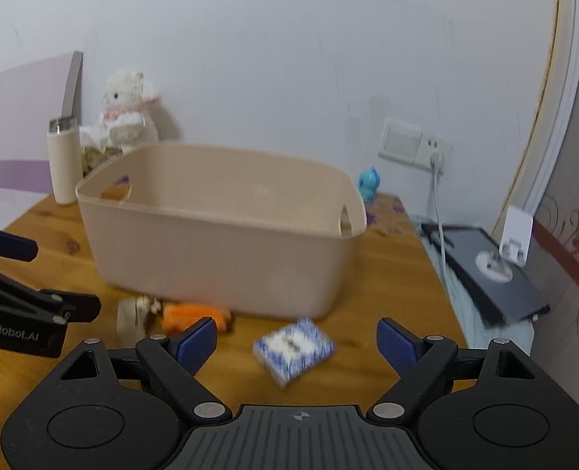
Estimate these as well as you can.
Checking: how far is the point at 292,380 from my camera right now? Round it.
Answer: Approximately 25 centimetres.
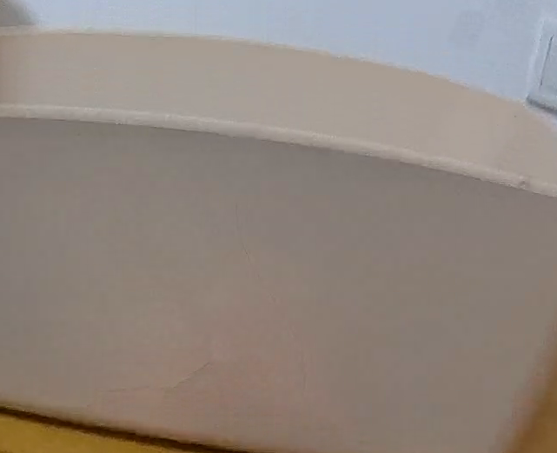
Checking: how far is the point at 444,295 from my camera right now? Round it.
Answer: Approximately 18 centimetres.
